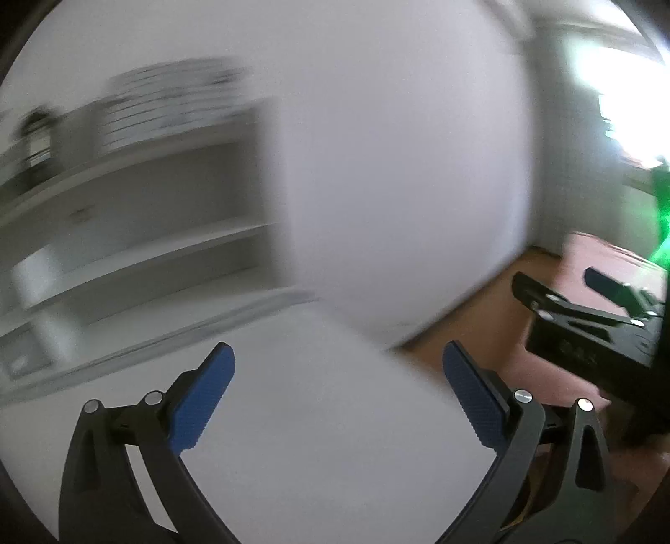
Is the spot at pixel (536, 228) nearer to the camera than the spot at pixel (510, 230), or the other way round? Answer: the spot at pixel (510, 230)
Would you say the spot at pixel (323, 297) lies more than 2 ft from where the camera is? Yes or no? Answer: yes
Which is closer to where the photo was taken from, the spot at pixel (183, 442) or the spot at pixel (501, 242)? Answer: the spot at pixel (183, 442)
For this image, determine the depth of the spot at pixel (490, 246). Answer: 4.7 ft
What is the Euclidean distance between the spot at pixel (323, 297) and the spot at pixel (536, 228)? Answer: 8.2 ft
Checking: how far is the spot at pixel (506, 240) from my camera right now? Answer: 5.2 ft
How far apart, point to point, are the spot at pixel (183, 442) and the spot at pixel (506, 240)? Answer: 6.7 ft
